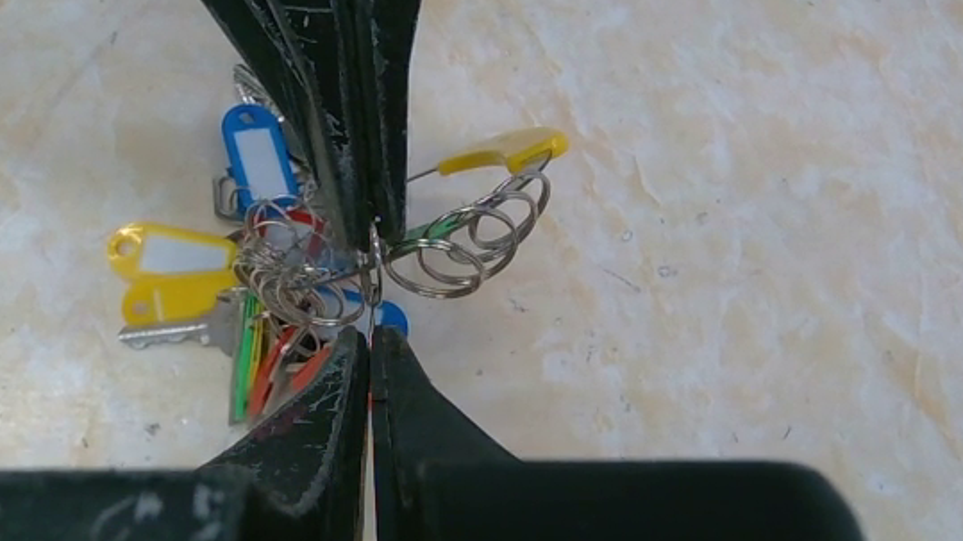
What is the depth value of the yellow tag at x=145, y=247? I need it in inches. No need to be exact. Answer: 10
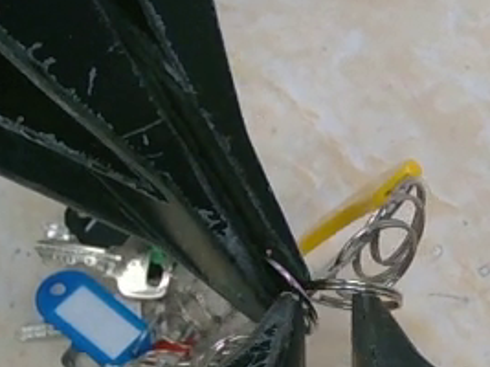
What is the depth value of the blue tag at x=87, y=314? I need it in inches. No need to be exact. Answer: 11
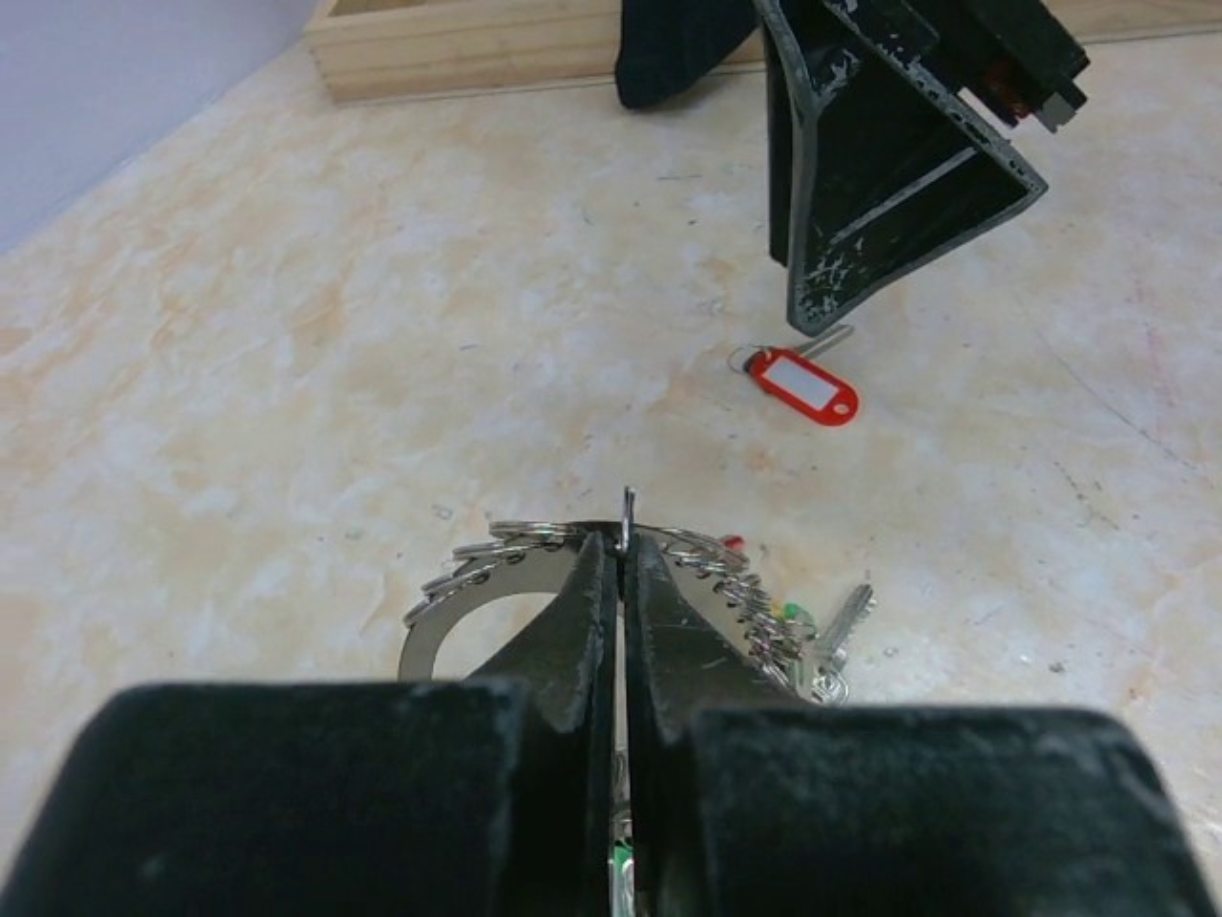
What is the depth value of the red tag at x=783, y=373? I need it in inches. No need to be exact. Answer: 13
